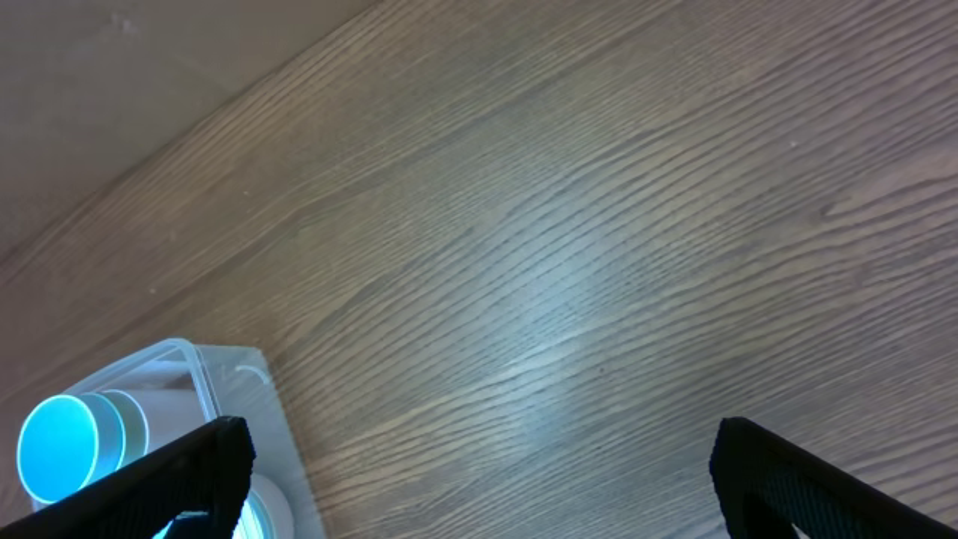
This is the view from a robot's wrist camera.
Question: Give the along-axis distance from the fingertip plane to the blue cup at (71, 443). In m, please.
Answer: 0.200 m along the approach axis.

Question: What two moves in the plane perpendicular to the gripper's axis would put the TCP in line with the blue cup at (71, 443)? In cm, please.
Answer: The in-plane displacement from the gripper axis to the blue cup at (71, 443) amounts to 30.5 cm left and 20.0 cm down.

